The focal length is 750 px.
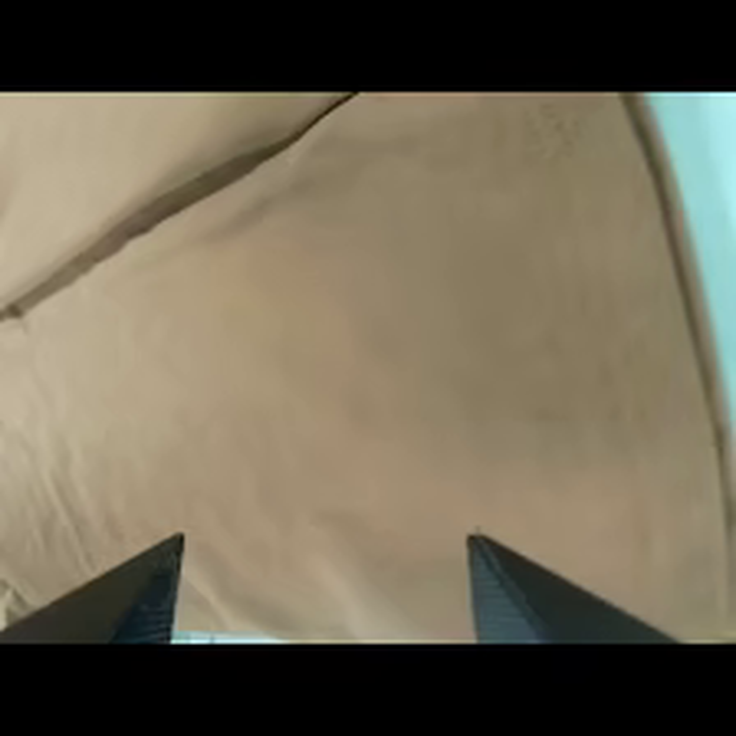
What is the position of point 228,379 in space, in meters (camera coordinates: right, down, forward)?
(-0.037, -0.012, 0.302)

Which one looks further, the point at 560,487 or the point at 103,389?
the point at 103,389

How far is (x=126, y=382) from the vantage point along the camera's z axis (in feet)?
1.156

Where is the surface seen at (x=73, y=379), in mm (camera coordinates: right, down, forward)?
(-125, -15, 384)

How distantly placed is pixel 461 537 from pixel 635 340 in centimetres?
8.7

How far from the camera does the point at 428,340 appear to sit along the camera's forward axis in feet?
0.755

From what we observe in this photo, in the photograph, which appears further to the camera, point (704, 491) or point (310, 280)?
point (310, 280)

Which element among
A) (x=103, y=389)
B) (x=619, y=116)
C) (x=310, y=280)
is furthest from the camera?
(x=103, y=389)

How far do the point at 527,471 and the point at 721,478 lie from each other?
5.2 cm

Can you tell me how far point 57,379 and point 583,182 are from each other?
294mm

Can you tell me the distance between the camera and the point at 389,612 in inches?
10.74

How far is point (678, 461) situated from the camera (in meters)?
0.188

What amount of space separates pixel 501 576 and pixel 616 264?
0.081m

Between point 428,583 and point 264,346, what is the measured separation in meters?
0.104

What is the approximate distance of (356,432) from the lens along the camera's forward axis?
26.1 cm

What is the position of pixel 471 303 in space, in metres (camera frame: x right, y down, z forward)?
(0.044, -0.030, 0.217)

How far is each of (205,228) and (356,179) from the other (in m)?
0.078

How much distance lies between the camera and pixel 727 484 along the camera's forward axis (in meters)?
0.181

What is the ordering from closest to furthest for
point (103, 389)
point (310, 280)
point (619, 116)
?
point (619, 116) < point (310, 280) < point (103, 389)

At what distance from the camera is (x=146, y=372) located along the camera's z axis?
1.115ft

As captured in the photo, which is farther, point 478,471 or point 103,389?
point 103,389

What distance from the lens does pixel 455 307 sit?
0.221m

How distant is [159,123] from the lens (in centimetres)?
28.8
